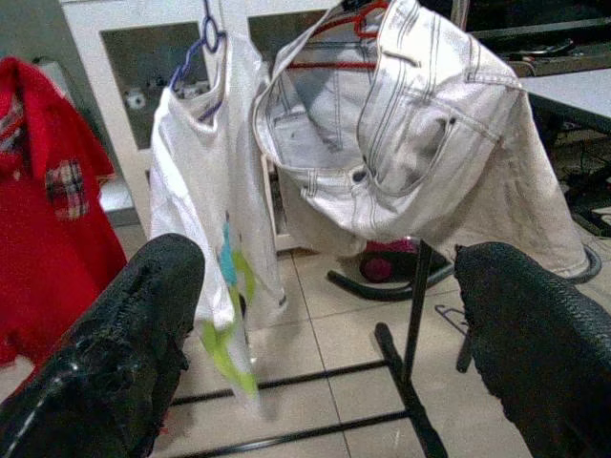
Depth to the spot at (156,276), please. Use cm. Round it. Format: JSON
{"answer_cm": 8}
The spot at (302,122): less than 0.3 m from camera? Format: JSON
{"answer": false}
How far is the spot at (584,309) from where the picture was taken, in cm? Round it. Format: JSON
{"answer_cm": 7}
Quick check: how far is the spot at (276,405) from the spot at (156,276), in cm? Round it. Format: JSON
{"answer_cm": 98}
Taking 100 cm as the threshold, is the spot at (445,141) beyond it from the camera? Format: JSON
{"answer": false}
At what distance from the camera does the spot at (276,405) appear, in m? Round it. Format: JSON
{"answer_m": 0.95}
